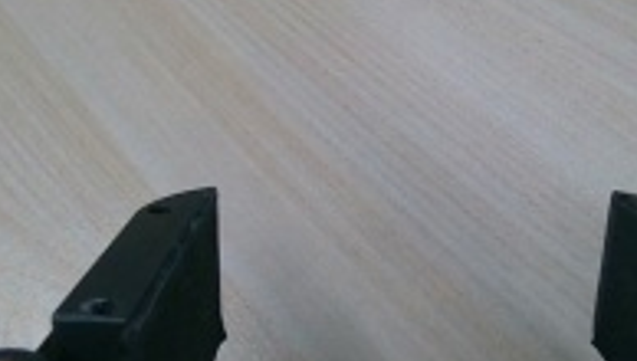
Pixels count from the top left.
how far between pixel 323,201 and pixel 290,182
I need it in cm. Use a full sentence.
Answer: Between pixel 323,201 and pixel 290,182, the distance is 0.8 cm.
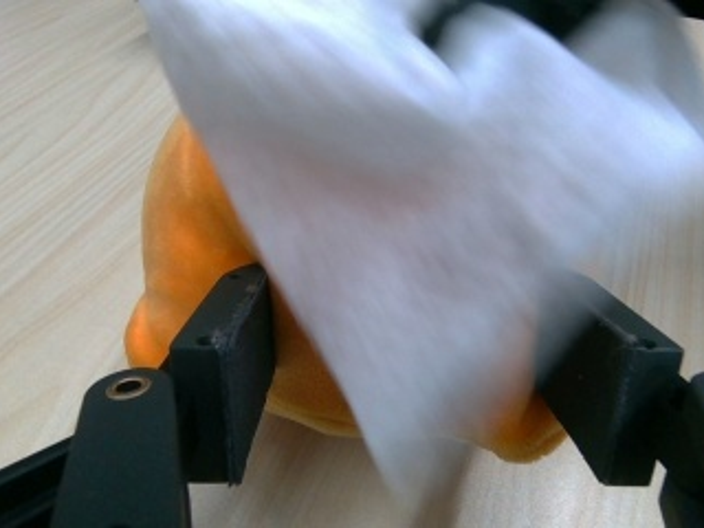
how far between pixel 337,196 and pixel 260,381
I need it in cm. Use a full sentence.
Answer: Between pixel 337,196 and pixel 260,381, the distance is 3.7 cm.
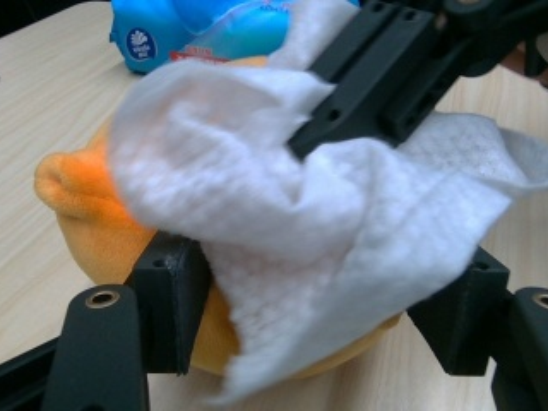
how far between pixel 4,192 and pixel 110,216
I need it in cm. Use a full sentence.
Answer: Between pixel 4,192 and pixel 110,216, the distance is 19.5 cm.
